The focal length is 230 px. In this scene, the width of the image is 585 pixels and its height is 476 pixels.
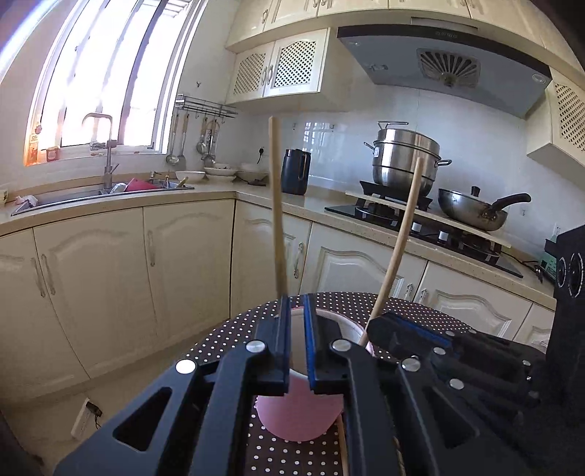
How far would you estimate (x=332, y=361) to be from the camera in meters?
0.075

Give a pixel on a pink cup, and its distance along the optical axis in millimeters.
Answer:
(299, 414), 130 millimeters

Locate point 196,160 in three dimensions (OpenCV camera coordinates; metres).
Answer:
(-0.634, -0.539, 1.284)

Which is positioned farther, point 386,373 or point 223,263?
point 223,263

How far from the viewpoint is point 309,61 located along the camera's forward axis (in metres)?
0.879

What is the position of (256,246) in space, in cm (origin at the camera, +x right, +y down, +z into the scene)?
(-15.9, 1.0, 93.5)

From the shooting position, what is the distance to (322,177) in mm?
1350

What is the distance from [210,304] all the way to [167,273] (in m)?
0.302

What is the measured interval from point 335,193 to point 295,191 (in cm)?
30.4

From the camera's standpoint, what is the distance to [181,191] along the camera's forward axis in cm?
77.0

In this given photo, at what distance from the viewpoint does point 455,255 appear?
1.713 ft

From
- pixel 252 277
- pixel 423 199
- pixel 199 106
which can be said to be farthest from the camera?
pixel 199 106

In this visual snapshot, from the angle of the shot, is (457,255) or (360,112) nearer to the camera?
(457,255)

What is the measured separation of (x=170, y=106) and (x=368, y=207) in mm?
1252

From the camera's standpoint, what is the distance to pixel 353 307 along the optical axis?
0.386m

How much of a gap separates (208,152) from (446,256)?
1426 mm

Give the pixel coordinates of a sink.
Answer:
(99, 191)

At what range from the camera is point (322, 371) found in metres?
0.069

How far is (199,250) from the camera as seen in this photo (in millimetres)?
869
